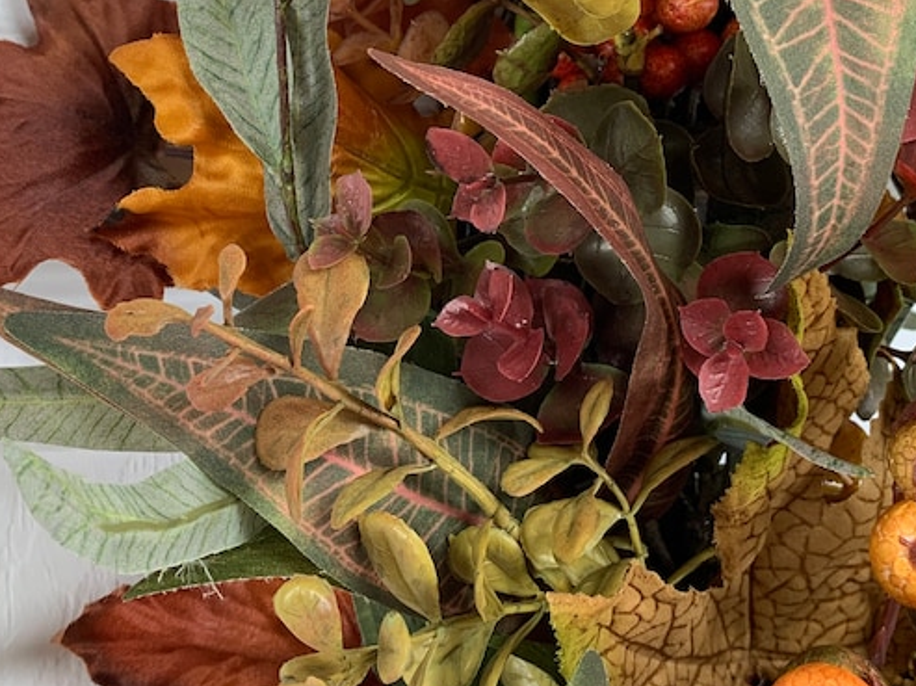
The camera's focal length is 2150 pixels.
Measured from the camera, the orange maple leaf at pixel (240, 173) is 45.3cm away.
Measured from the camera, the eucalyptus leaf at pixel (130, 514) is 39.3cm away.
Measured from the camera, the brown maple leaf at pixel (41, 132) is 47.4cm away.
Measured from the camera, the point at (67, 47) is 48.1cm away.
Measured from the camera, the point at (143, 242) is 45.4cm away.
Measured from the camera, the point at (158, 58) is 45.5cm away.
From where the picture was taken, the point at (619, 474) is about 43.7cm away.
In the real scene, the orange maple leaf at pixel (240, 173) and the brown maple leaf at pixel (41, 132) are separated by 5.1cm, point to point.
